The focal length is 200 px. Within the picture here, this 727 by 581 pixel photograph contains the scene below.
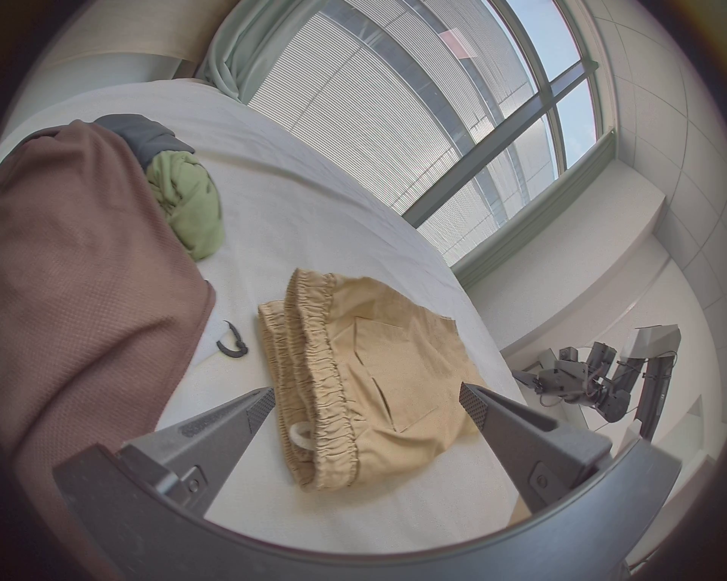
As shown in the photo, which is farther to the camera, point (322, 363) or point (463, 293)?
point (463, 293)

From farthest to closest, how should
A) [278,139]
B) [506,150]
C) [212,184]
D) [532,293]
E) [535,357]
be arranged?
[535,357] → [532,293] → [506,150] → [278,139] → [212,184]

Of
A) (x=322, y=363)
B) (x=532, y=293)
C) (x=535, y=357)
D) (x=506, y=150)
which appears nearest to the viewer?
(x=322, y=363)

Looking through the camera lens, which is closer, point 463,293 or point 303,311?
point 303,311

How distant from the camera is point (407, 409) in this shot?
0.550ft

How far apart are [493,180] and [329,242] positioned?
5.357 ft

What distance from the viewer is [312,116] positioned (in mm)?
820

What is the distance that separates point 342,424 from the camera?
0.109m

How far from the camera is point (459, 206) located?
139.9 centimetres

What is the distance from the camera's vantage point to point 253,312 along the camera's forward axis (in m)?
0.163

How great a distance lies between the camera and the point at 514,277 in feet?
5.561

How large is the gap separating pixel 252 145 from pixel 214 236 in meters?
0.375

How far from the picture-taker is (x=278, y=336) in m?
0.140

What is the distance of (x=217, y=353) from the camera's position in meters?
0.121

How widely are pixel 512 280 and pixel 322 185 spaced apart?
205.0cm

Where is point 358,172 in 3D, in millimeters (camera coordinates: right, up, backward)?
(-29, 766, -1147)

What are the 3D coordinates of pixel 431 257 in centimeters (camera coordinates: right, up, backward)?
(38.2, 18.8, -105.0)

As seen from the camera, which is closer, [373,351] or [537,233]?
[373,351]

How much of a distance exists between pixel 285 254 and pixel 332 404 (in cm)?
19.0

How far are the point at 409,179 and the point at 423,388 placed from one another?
1.402 meters

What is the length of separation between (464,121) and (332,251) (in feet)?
4.706

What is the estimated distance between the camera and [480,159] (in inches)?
42.59

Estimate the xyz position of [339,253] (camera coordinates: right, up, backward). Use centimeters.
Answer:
(-4.0, 6.6, -33.8)
